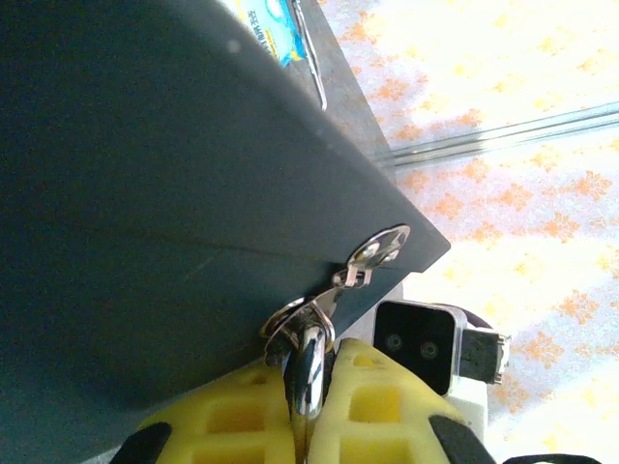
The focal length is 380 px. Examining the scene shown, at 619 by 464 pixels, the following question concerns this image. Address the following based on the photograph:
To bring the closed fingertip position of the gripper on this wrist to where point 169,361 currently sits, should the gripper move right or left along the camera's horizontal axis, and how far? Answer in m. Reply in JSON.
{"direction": "left", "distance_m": 0.027}

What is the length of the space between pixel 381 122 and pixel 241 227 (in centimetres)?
74.9

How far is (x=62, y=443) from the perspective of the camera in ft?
0.22

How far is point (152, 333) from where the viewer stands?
0.06m

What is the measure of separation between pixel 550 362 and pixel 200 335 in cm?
73.1

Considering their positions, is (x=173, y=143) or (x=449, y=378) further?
(x=449, y=378)

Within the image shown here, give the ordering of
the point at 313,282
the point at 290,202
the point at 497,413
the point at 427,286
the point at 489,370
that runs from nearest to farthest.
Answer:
1. the point at 290,202
2. the point at 313,282
3. the point at 489,370
4. the point at 497,413
5. the point at 427,286

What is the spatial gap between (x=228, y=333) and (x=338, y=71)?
497mm

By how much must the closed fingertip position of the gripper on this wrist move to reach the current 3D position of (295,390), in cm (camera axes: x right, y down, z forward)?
(-0.3, -0.6, -2.3)

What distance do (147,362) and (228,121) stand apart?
46 mm

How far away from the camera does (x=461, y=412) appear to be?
0.18m

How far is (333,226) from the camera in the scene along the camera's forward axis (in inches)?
3.09

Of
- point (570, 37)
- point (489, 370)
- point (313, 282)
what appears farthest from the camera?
point (570, 37)

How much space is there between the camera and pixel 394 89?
2.190 feet

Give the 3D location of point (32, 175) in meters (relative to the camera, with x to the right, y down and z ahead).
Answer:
(-0.027, -0.006, 0.037)

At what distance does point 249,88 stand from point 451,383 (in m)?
0.17

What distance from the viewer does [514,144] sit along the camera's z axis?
758 millimetres

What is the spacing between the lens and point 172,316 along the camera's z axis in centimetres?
6.3

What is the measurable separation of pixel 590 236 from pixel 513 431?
0.36 meters

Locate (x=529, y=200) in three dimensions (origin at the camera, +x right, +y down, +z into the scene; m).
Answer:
(0.430, -0.062, 0.723)

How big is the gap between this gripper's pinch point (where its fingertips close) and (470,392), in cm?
12.2

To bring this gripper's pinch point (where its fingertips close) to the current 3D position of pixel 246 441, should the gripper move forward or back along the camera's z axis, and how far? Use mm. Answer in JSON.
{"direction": "back", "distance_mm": 35}

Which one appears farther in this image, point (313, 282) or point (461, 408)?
point (461, 408)

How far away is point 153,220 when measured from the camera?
0.05m

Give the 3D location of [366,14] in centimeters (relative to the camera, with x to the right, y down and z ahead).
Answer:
(8.6, -30.4, 52.7)

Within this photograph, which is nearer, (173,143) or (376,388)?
(173,143)

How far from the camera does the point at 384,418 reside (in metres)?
0.07
